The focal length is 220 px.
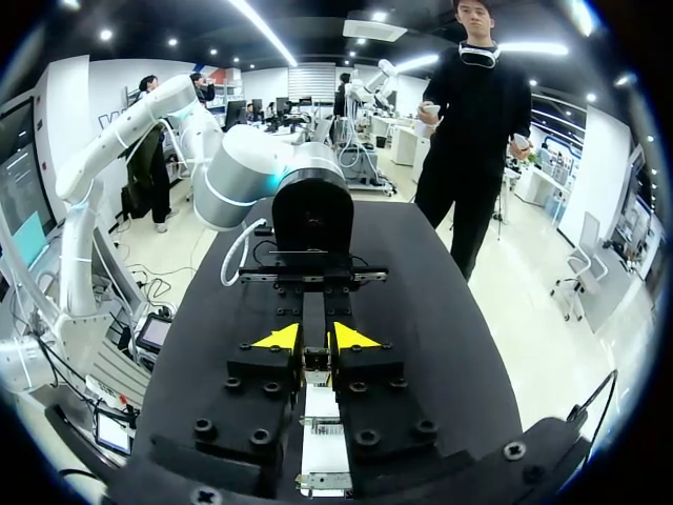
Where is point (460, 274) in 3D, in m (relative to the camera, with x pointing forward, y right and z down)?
(0.489, 0.347, 0.072)

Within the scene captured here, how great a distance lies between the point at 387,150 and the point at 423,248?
4.711 meters

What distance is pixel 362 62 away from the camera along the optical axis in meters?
4.404

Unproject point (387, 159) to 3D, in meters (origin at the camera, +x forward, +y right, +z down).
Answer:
(4.020, 1.246, -1.695)

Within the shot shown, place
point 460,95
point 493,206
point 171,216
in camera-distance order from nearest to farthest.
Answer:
point 460,95
point 493,206
point 171,216

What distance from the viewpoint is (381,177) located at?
2.792m

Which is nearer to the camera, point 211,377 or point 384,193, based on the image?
point 211,377

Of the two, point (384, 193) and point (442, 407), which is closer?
point (442, 407)

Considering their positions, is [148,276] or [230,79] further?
[230,79]

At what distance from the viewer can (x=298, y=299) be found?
17.3cm

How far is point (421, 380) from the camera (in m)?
0.295

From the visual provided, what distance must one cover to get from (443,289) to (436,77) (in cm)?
92.8

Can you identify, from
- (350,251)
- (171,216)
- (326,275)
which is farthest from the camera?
(171,216)

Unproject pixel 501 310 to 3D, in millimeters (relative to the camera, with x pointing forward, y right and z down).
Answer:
(1219, 1324, 488)

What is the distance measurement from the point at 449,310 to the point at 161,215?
2.714 meters

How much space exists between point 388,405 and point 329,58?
667.1cm

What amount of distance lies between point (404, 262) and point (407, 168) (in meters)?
3.642

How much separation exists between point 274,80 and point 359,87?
456.3 centimetres

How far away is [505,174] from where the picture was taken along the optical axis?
193.9 cm

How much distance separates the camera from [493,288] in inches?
55.18

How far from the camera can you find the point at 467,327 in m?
0.365

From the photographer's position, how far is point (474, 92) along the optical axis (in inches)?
22.45

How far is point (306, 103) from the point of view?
4.350 m
